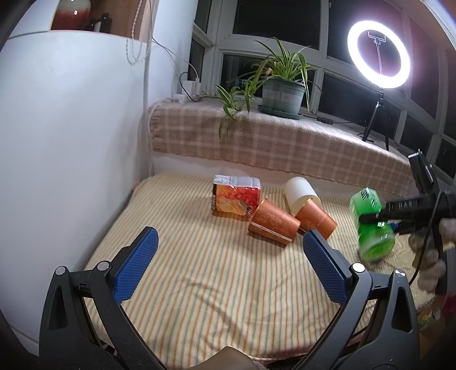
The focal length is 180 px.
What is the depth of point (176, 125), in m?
0.44
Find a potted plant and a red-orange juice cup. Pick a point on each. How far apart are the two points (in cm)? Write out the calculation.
Potted plant: at (280, 94), depth ≈ 45.0 cm
Red-orange juice cup: at (236, 198), depth ≈ 33.7 cm
Gap in the image plane ≈ 31.6 cm
Depth gap = 45.0 - 33.7 = 11.3 cm
Straight-line distance = √(gap in the image plane² + depth gap²) = √(31.6² + 11.3²) = 33.6 cm
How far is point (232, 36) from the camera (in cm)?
84.8
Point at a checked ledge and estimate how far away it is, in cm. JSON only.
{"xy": [270, 145], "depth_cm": 42.8}
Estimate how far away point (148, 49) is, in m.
0.34
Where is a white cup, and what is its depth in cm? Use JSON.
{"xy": [302, 190], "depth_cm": 36.7}
